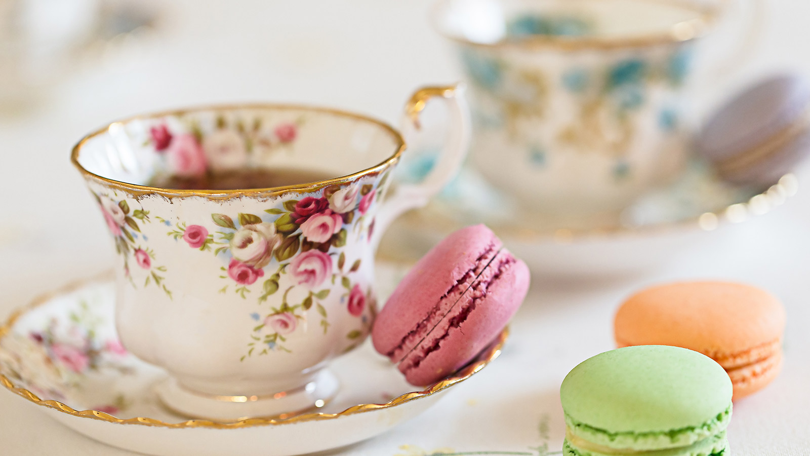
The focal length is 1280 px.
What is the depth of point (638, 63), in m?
0.440
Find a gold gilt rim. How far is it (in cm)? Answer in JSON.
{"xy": [241, 191], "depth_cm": 31.2}
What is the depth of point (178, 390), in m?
0.350
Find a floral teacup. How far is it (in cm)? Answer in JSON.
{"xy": [253, 242], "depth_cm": 32.2}
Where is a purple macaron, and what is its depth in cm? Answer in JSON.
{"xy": [450, 306], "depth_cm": 32.2}
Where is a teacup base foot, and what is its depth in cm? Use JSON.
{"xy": [248, 403], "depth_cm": 34.3}
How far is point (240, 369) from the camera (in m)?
0.334
